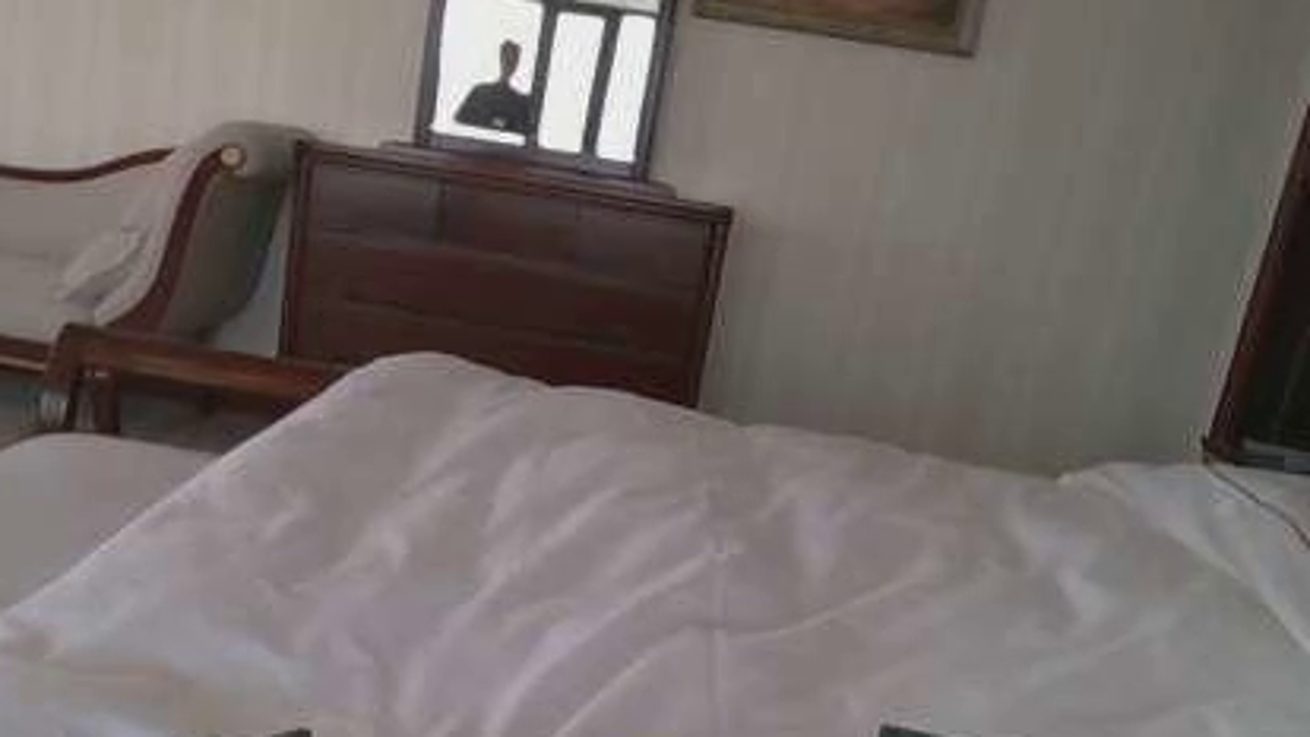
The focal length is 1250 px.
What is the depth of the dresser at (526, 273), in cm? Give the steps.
Actual span ≈ 111.6 cm
Opposite edges: (288, 247), (713, 294)
Span in the image = sqrt((713 - 288)^2 + (294 - 247)^2) = 428 px
Distance from the camera = focal length * actual span / span in the image = 1250 * 111.6 / 428 = 325.9 cm
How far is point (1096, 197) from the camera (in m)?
3.521
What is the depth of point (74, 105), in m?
3.698
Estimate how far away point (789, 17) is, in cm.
346.8
